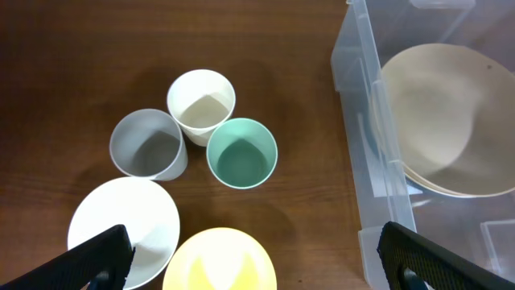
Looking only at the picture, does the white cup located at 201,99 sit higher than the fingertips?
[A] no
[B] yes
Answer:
[B] yes
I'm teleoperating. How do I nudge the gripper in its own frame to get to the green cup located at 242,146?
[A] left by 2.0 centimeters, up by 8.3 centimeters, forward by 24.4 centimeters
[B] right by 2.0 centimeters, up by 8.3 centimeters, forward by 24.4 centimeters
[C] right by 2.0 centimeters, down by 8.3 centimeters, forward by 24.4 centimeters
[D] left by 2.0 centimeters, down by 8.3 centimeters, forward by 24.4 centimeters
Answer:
[D] left by 2.0 centimeters, down by 8.3 centimeters, forward by 24.4 centimeters
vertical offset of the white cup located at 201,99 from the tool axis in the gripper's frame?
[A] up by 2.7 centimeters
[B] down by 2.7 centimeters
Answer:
[B] down by 2.7 centimeters
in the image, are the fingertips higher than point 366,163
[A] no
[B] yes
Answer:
[A] no
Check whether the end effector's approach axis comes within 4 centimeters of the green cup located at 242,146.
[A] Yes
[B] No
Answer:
[B] No
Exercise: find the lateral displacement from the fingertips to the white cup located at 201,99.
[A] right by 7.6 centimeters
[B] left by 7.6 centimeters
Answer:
[B] left by 7.6 centimeters
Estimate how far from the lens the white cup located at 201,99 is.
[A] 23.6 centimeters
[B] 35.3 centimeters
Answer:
[B] 35.3 centimeters
